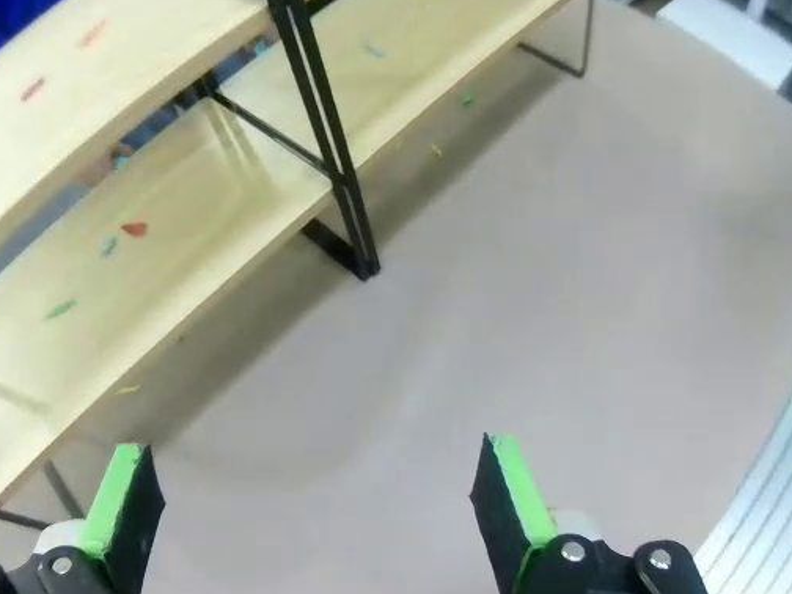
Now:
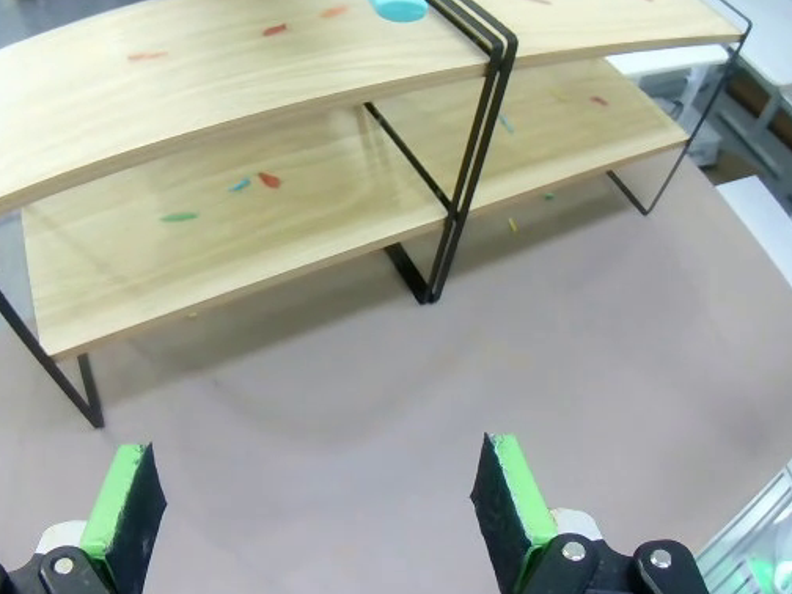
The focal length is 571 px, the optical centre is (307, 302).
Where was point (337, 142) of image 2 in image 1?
[193, 154]
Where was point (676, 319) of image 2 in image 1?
[658, 179]
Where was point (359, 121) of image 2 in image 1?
[212, 120]
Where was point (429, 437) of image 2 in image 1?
[422, 426]
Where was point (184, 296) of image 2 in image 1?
[87, 394]
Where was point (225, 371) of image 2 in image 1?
[188, 435]
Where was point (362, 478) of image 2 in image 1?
[363, 498]
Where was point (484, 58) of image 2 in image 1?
[262, 2]
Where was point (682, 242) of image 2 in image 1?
[634, 90]
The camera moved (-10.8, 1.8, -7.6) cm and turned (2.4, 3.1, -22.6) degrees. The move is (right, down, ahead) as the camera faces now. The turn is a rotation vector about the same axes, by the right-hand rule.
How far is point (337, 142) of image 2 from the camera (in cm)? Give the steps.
Same point in image 1: (193, 154)
Lens distortion: small
Corrected for the turn = (193, 154) rotated by (-2.4, -3.1, 22.6) degrees = (224, 139)
Parallax in x = 224 - 337 = -113 px
Pixels from centre = 224 - 307 = -83 px
Depth = (focal length * move right - pixels from centre * move ahead) / parallax = (571 * (-10.8) - (-83) * (-7.6)) / (-113) = (-6166.8 - 630.8) / (-113) = -6797.6 / (-113) = 60.2 cm
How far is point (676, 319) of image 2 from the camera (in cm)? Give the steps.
Same point in image 1: (658, 179)
Lens distortion: too large to triangulate
Estimated depth: about 66.3 cm
